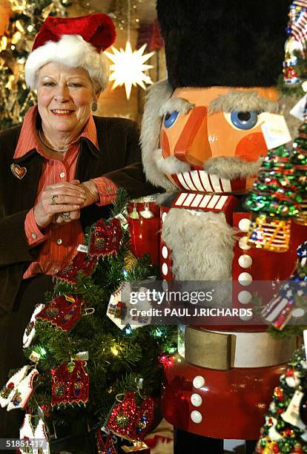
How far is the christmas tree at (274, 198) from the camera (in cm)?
94.5
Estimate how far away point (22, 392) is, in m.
1.40
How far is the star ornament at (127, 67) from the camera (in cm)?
275.4
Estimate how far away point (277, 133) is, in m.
0.96
